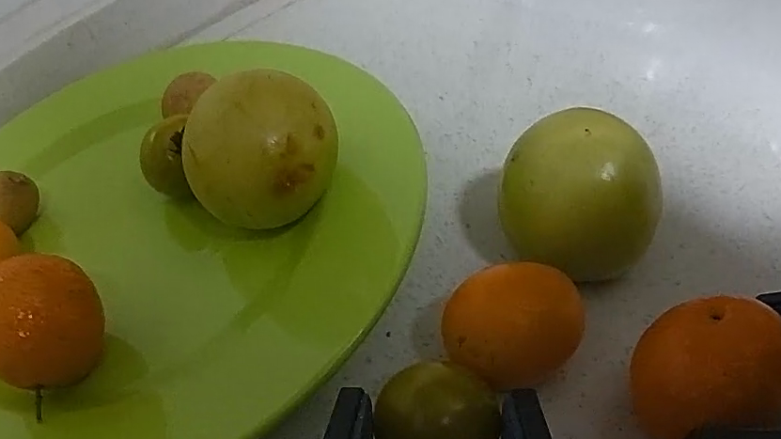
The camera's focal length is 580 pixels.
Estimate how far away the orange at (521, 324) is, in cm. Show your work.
Real span ~ 3.2 cm
Opposite edges: (460, 286), (570, 356)
Span in the image = sqrt((570 - 460)**2 + (356 - 286)**2) = 130 px
Distance from the camera = focal length * real span / span in the image = 580 * 3.2 / 130 = 14.3 cm
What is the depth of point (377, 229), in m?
0.17
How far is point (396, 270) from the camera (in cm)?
15.2
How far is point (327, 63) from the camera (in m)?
0.23
